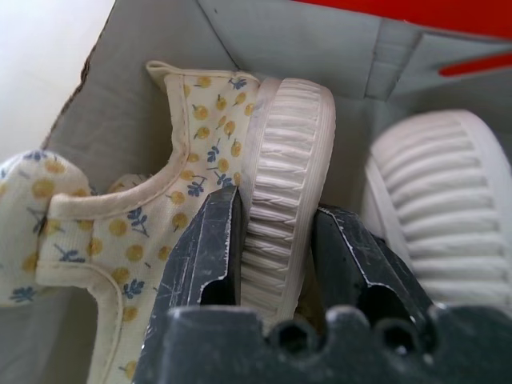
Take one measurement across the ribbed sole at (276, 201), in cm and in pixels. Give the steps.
Actual span ≈ 2.2 cm
Endpoints: (241, 193), (315, 210)
Span in pixels = √((315 - 241)² + (210 - 193)²) = 76 px
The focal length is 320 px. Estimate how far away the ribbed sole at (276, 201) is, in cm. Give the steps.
Distance from the camera = focal length · actual span / span in pixels = 320 · 2.2 / 76 = 9.3 cm
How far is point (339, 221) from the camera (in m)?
0.079
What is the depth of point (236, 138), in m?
0.109
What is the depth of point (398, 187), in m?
0.084
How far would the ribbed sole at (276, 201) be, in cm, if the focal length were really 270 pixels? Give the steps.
Distance from the camera = focal length · actual span / span in pixels = 270 · 2.2 / 76 = 7.8 cm
